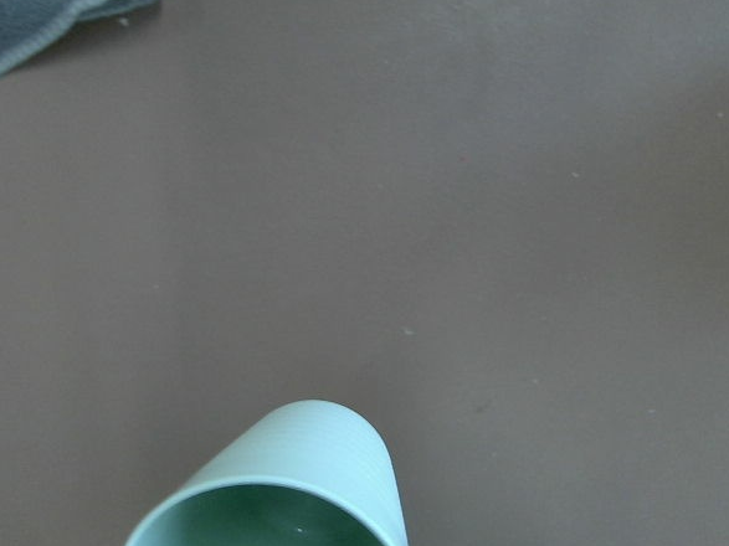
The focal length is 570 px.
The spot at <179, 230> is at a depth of 0.244 meters.
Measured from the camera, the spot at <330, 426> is 0.209 meters away.
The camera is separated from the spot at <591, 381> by 0.234 meters.
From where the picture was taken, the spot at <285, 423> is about 0.209 meters away.
